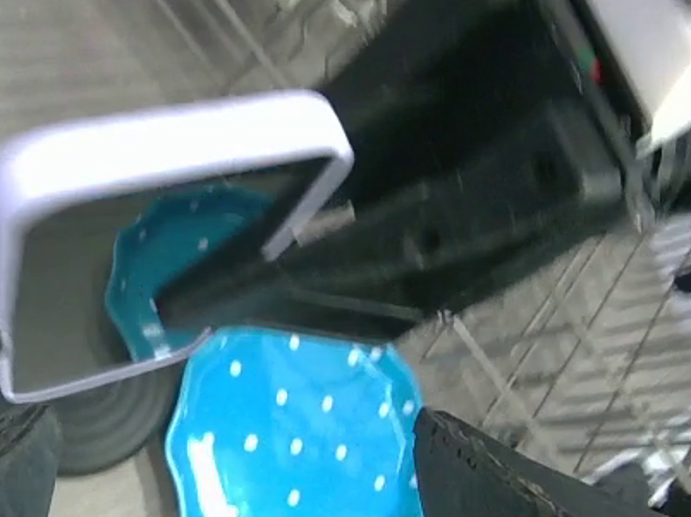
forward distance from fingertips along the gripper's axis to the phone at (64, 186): 1.7cm.
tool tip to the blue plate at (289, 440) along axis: 14.6cm.
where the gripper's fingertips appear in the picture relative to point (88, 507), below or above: Above.
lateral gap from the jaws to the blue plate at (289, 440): Right: 2.9cm.
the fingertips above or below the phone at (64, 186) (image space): Below.
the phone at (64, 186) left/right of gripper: Left.
